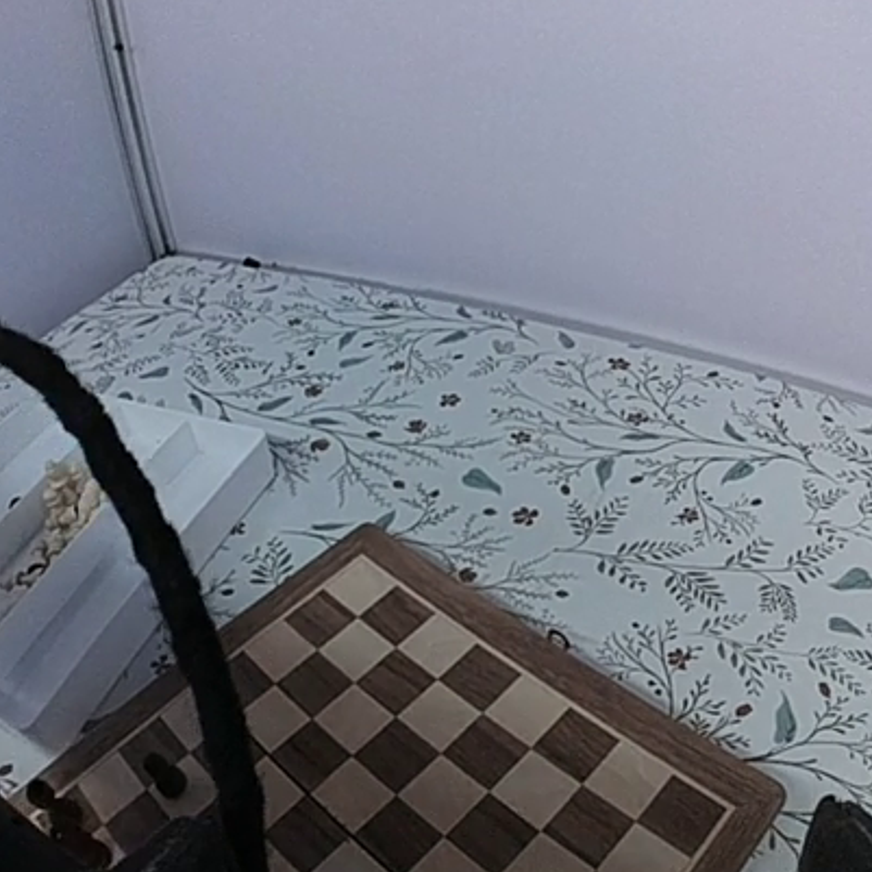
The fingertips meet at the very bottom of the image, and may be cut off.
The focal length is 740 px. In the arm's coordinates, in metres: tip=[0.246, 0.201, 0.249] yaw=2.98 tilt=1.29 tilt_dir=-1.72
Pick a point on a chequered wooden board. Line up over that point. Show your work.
Chequered wooden board: pixel (496, 831)
Where the gripper would land: below the picture
Gap right in the picture ≈ -0.016 m
Gap up in the picture ≈ 0.089 m
Picture right, in the arm's axes = (cos(yaw), sin(yaw)) = (cos(2.98), sin(2.98)) = (-0.987, 0.161)
Picture up, in the arm's axes = (-sin(yaw), cos(yaw)) = (-0.161, -0.987)
Move = gap right × picture right + gap up × picture up = -0.016 × (-0.987, 0.161) + 0.089 × (-0.161, -0.987) = (0.001, -0.090) m
Goal = tip + move = (0.246, 0.201) + (0.001, -0.090) = (0.247, 0.111) m
Distance to move = √(0.001² + (-0.090)²) = 0.090 m
Already lined up (within 0.02 m)? 0.090 ≥ 0.02, so no
